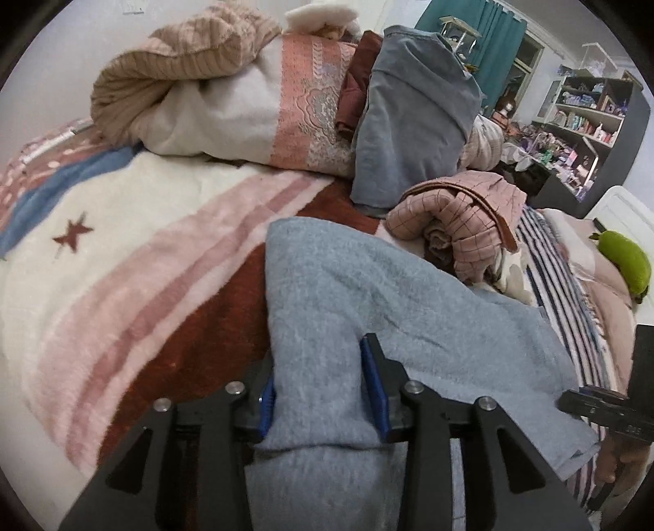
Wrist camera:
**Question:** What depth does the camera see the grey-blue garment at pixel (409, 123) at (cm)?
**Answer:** 23.8

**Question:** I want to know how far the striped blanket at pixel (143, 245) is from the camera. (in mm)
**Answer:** 146

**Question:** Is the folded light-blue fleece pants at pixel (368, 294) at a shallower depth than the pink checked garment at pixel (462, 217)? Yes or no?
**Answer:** yes

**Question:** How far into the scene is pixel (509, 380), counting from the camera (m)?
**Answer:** 0.139

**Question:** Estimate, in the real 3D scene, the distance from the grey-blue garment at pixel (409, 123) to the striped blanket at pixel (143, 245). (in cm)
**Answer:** 28.9

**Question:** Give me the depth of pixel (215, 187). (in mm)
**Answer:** 215

